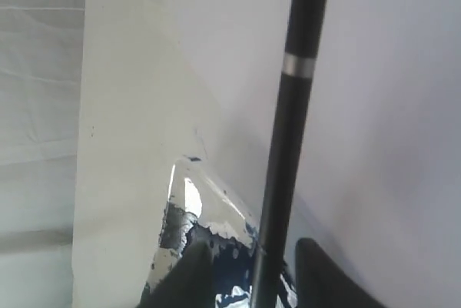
**Say the move that gets the fingers lined up with the brush handle located at [306, 11]. (in inches) No need to be exact. Reply in plain English.**
1 inch to the right and 3 inches up to line up with the brush handle located at [306, 11].

**The paint dish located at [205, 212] sideways from the fingers: how far (inches)? No need to be exact. Answer in a sentence.**
My estimate is 1 inch to the left.

**Distance of the brush handle located at [306, 11] from the lens (inches)? No need to be exact. Tell me briefly.**
Approximately 4 inches.

**How far ahead along the tool axis is the paint dish from the TCP (inches)? No need to be exact. Tell me briefly.**
Something like 5 inches.

